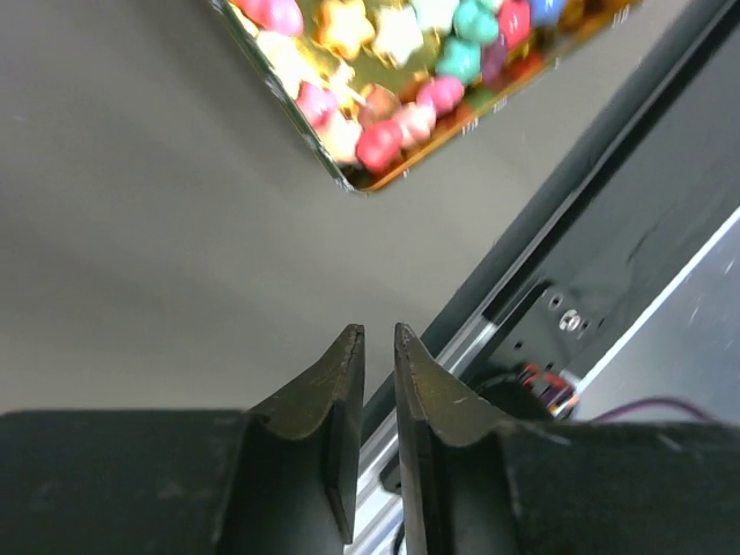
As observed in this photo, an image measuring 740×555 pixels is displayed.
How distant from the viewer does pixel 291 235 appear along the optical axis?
24.5 cm

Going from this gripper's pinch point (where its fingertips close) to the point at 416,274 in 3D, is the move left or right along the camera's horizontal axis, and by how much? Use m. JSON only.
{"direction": "right", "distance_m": 0.024}

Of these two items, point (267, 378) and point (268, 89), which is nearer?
point (268, 89)

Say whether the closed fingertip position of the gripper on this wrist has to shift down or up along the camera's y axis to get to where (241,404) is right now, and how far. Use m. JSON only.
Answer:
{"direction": "down", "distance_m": 0.059}

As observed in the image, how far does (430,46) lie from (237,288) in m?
0.159

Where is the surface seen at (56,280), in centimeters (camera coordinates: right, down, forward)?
(-15.5, 0.1, 21.7)

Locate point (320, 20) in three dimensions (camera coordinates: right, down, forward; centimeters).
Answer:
(-2.4, -11.2, 19.4)

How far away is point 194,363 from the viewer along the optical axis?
0.850ft

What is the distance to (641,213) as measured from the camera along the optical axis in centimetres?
31.1

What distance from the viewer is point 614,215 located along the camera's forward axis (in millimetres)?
306

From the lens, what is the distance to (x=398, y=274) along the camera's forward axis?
0.907ft

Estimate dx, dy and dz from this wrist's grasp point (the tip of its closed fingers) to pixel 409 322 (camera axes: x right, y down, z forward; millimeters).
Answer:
(21, 9, 145)

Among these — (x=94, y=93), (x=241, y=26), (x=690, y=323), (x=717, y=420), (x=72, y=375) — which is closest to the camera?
(x=241, y=26)

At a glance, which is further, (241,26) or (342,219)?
(342,219)

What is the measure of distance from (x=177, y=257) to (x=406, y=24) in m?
0.158

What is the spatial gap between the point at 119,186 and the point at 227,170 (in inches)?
1.93

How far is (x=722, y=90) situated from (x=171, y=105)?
331 millimetres

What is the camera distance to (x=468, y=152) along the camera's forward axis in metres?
0.257

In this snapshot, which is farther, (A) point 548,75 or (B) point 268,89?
(A) point 548,75

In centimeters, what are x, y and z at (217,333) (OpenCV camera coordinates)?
(-8.9, 3.1, 25.5)

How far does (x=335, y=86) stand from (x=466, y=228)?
11.6 cm

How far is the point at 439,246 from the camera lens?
0.910 ft

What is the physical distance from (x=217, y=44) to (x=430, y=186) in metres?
0.129

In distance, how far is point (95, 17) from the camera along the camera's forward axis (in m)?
0.180

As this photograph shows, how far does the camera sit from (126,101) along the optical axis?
0.195m

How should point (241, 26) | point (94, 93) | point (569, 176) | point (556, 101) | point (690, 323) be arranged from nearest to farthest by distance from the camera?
point (241, 26), point (94, 93), point (556, 101), point (569, 176), point (690, 323)

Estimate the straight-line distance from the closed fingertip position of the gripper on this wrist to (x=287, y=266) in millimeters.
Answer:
117
